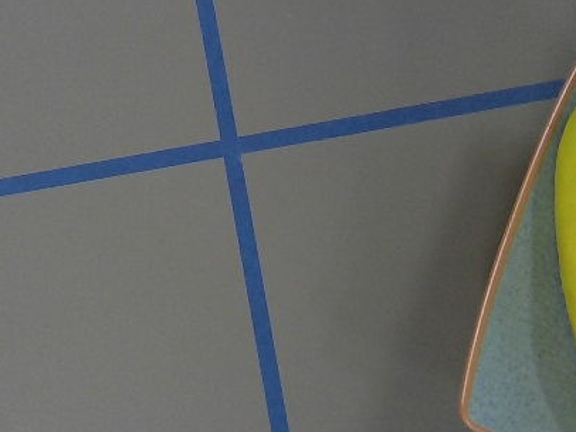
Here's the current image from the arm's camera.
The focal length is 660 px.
Q1. Quick one: the spot at <146, 157> or the spot at <471, 419>, which is farther out from the camera?
A1. The spot at <146, 157>.

Q2. How much distance separates the camera from the spot at <88, 341>?
A2. 0.371 metres.

Q3. What depth would a depth sensor at the camera report for the spot at <142, 274>?
A3. 0.374 metres.

Q4. Could you estimate how far the spot at <397, 118> is from the camera?
A4. 0.387 metres.

Q5. If I'm looking through this camera, how far away is the spot at <302, 323>?
A5. 0.383 metres.

